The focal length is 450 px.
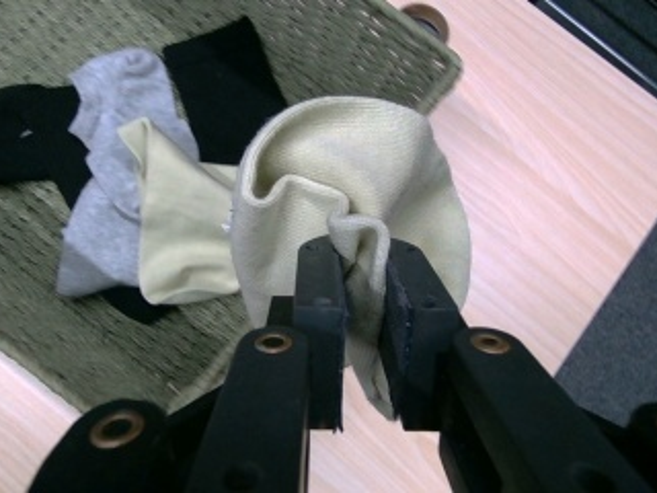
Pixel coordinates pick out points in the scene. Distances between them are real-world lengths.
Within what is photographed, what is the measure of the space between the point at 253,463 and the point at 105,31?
39.2cm

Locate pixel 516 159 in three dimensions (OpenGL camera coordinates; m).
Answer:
(0.152, 0.071, -0.365)

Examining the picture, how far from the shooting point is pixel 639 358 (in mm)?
1006

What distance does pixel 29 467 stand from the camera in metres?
0.303

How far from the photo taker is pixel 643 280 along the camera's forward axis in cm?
103.2

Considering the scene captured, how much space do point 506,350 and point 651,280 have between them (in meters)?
1.200

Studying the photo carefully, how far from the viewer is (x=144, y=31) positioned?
34.8cm

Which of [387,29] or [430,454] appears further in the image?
[430,454]

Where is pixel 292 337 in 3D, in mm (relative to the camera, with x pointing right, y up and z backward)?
(-6, -15, -73)

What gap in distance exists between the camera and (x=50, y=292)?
0.316 metres

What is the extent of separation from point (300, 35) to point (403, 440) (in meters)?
0.301

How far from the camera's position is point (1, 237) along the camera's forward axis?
1.040 feet

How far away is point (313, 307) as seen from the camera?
0.078 meters

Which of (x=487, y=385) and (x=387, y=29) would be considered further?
(x=387, y=29)

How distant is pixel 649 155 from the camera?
37.7cm

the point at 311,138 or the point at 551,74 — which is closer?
the point at 311,138

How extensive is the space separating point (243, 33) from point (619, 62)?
45.13 inches
